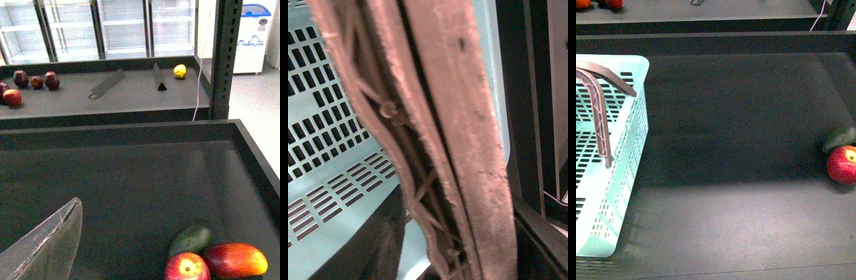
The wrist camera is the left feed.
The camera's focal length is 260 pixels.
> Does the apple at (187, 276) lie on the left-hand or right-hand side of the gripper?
right
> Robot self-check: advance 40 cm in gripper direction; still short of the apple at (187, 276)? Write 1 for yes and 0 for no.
0
